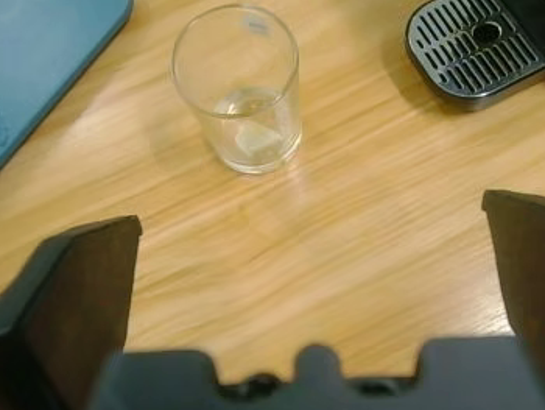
estimated depth of the drip tray (centimetres)	31.9
the drip tray width estimate (centimetres)	7.3
